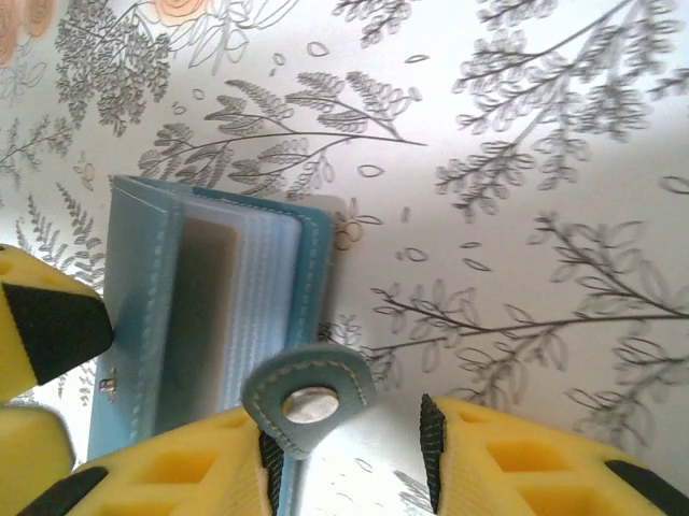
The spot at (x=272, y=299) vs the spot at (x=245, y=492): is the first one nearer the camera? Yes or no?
no
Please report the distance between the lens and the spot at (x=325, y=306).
Somewhere near 112 millimetres.
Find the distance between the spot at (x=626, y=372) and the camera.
About 76 millimetres from the camera.
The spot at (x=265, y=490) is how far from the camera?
77 millimetres or so.
